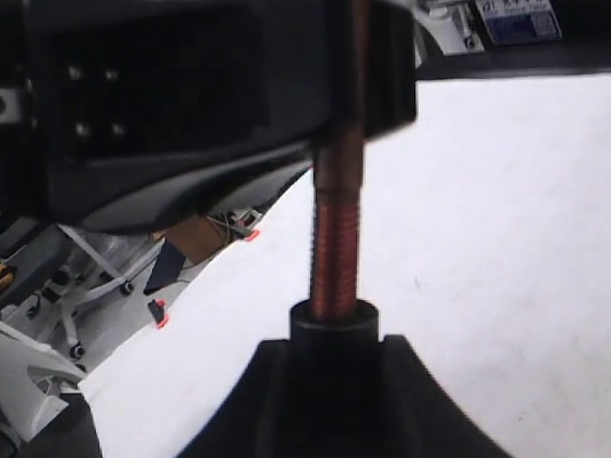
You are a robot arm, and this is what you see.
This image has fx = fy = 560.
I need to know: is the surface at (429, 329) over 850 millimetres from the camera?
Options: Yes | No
No
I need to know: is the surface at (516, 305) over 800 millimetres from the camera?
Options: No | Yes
No
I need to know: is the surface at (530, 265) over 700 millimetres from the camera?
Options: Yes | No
No
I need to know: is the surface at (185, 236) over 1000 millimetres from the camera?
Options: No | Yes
Yes
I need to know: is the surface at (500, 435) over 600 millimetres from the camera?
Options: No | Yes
No
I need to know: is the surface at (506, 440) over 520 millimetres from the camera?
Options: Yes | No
No
